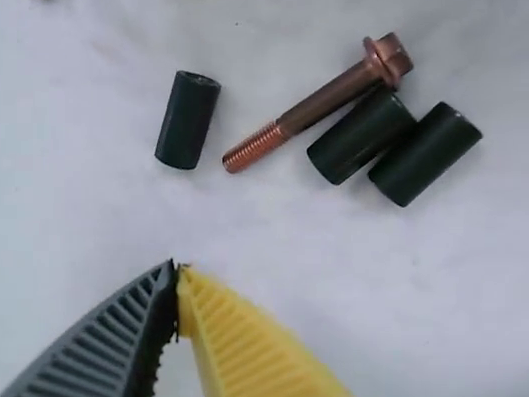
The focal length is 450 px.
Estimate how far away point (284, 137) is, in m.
0.17
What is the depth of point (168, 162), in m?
0.18
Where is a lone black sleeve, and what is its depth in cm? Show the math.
Position in the image: (187, 119)
Endpoints: (172, 166), (200, 75)
Apparent span = sqrt((200 - 172)^2 + (166 - 75)^2) = 95 px
True span ≈ 3.7 cm
Depth = focal length * true span / apparent span = 450 * 3.7 / 95 = 17.5 cm
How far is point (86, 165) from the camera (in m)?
0.21
